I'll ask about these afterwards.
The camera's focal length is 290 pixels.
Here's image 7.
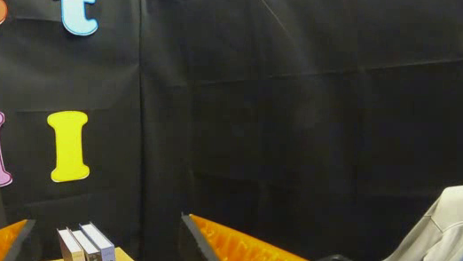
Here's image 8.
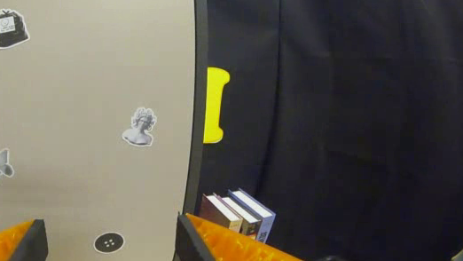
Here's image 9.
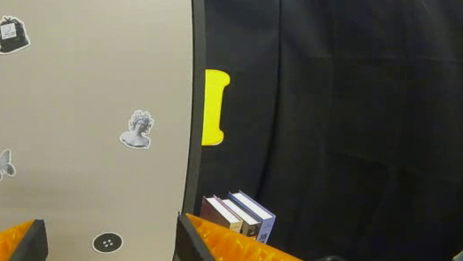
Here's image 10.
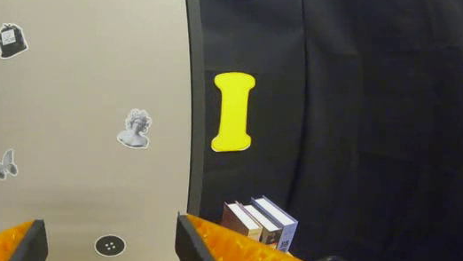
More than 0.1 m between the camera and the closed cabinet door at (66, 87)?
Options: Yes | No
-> Yes
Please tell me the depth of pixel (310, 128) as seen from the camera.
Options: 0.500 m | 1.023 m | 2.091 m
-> 1.023 m
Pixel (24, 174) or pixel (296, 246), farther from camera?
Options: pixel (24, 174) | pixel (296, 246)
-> pixel (296, 246)
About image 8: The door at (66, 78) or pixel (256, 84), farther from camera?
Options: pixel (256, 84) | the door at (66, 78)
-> pixel (256, 84)
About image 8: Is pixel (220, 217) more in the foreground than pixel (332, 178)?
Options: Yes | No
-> Yes
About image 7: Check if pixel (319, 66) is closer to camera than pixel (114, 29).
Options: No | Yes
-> Yes
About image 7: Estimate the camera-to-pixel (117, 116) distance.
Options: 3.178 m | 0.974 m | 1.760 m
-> 0.974 m
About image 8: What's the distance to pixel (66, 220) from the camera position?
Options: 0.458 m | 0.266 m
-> 0.266 m
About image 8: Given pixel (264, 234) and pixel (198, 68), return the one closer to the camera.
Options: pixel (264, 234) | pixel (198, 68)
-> pixel (198, 68)
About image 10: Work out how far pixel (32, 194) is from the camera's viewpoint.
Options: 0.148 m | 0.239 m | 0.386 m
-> 0.239 m
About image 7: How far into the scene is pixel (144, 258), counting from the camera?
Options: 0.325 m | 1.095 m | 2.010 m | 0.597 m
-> 1.095 m
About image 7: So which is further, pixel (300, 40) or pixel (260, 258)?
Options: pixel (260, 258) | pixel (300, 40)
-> pixel (300, 40)
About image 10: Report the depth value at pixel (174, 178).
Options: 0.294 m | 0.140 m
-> 0.294 m
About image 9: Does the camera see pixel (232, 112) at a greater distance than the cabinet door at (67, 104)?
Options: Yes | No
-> Yes
